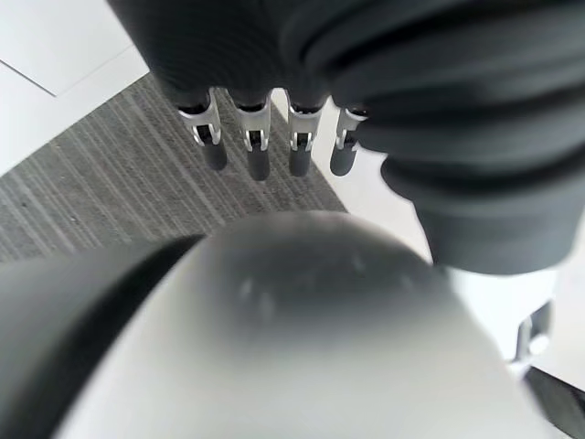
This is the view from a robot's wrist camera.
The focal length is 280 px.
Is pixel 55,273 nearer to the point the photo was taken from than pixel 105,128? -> Yes
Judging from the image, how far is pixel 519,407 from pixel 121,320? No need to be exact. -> I get 155 millimetres.
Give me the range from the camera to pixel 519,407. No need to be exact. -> Roughly 119 millimetres from the viewpoint.
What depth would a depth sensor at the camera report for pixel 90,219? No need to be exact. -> The depth is 645 millimetres.
